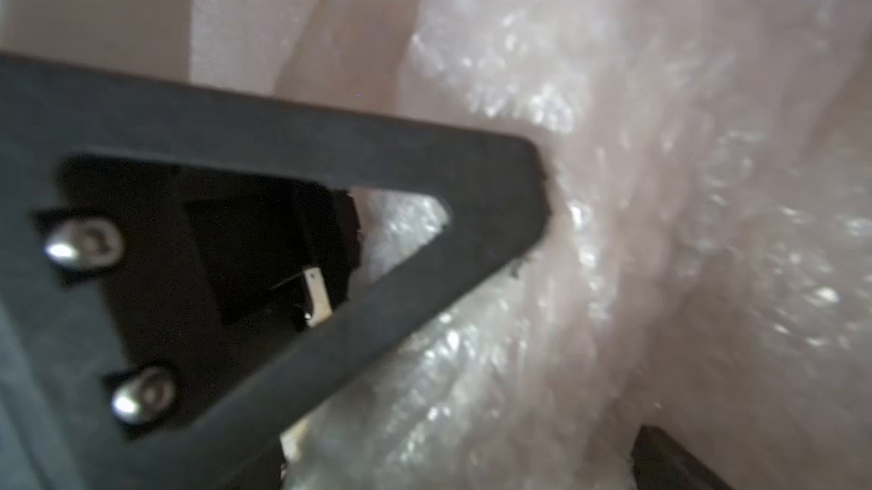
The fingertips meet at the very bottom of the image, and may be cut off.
<question>What left-right and up-down translation of the end effector aligns it with the bubble wrap at (740, 300), leaving depth alone?
a) 7.0 cm right, 3.8 cm down b) 7.0 cm left, 3.8 cm up c) 7.0 cm left, 3.8 cm down d) 7.0 cm right, 3.8 cm up</question>
<answer>d</answer>
